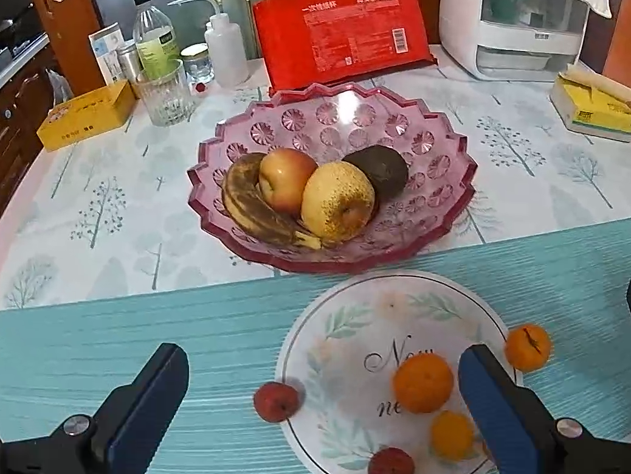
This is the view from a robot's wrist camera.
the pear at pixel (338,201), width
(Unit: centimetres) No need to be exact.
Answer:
7 centimetres
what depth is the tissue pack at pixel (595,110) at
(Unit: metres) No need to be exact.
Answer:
0.42 metres
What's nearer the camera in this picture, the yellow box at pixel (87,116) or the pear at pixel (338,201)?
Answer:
the pear
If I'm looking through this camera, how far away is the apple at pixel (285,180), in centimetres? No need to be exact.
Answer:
34 centimetres
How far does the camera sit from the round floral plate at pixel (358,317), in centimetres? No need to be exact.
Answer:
32 centimetres
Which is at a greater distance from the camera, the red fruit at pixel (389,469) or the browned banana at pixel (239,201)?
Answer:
the browned banana
